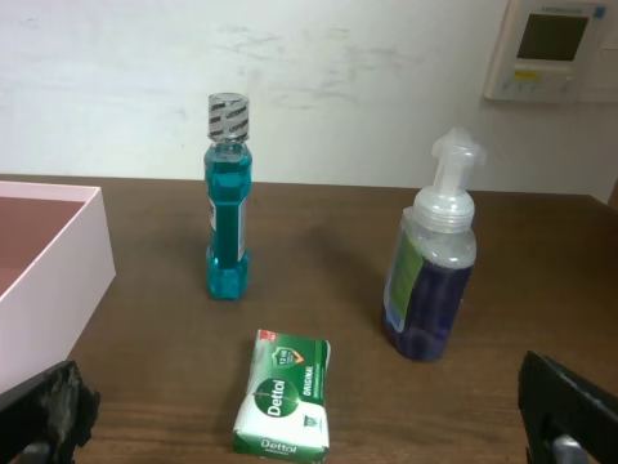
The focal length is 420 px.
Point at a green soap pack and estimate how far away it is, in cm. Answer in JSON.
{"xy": [281, 425], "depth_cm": 24.3}
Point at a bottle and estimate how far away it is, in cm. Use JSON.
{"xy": [430, 272], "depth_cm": 29.8}
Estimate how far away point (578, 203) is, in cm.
64.7
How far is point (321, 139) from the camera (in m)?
0.60
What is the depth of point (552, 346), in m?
0.36
